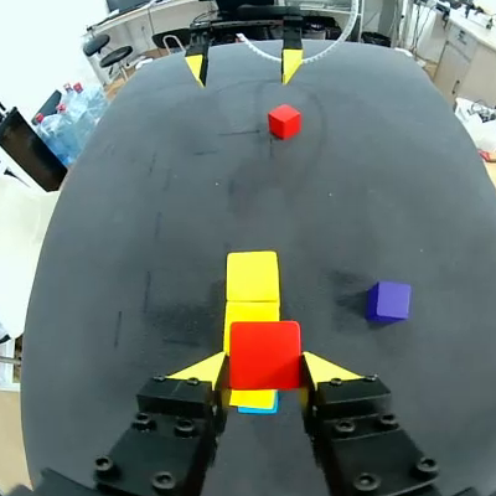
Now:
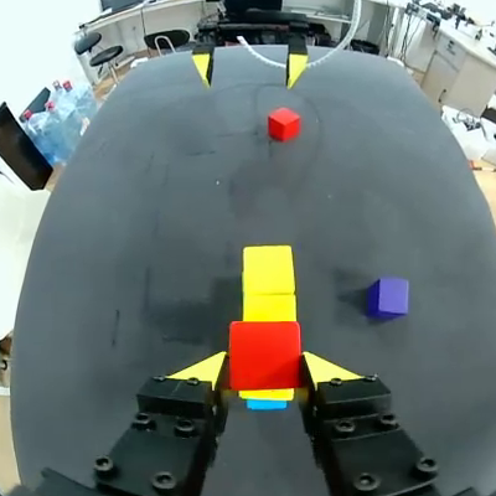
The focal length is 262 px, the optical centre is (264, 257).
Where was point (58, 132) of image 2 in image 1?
[71, 133]
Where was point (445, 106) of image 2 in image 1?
[459, 97]
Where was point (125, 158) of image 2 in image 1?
[129, 160]
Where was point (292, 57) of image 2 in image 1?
[286, 52]
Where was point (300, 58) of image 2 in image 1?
[295, 53]
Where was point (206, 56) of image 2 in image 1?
[199, 57]
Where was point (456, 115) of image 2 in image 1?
[471, 107]
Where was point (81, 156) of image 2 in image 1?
[88, 159]
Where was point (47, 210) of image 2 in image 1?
[55, 212]
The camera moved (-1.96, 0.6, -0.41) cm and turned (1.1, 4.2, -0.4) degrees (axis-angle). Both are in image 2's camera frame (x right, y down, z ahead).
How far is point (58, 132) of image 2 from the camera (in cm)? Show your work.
Same point in image 1: (71, 133)
Lens distortion: too large to triangulate
Estimated depth: about 114.2 cm
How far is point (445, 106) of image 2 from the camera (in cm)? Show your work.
Same point in image 1: (459, 97)
Lens distortion: too large to triangulate
Estimated depth: about 128.7 cm
